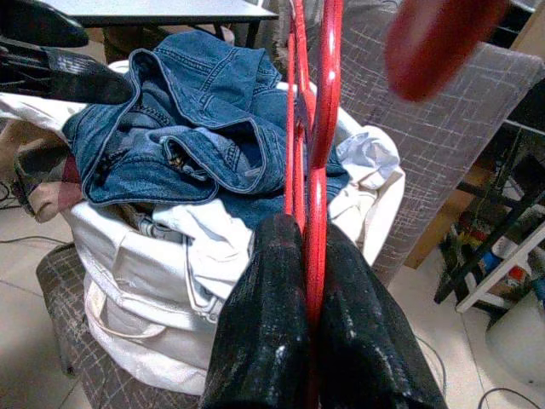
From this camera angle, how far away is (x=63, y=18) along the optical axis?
185 mm

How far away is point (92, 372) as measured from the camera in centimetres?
43.3

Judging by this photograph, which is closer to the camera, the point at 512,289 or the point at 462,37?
the point at 462,37

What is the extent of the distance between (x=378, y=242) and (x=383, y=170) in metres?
0.09

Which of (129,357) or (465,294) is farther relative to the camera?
(465,294)

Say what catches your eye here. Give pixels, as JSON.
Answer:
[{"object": "red bars", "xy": [308, 128]}]

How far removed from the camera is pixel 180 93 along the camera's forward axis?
0.33 meters

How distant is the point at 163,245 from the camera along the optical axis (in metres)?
0.28

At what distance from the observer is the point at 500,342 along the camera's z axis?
3.271 ft

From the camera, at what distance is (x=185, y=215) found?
263 mm

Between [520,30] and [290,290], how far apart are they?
120.4 centimetres

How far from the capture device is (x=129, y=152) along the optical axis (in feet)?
0.87

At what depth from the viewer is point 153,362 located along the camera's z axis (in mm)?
399

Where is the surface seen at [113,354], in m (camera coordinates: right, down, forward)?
(-0.196, 0.188, 0.427)

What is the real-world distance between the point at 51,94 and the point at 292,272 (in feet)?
0.58

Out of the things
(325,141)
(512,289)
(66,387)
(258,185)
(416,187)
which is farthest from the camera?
(512,289)

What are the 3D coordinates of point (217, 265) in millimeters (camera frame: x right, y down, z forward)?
(-35, 41, 226)

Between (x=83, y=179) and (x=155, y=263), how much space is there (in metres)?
0.09
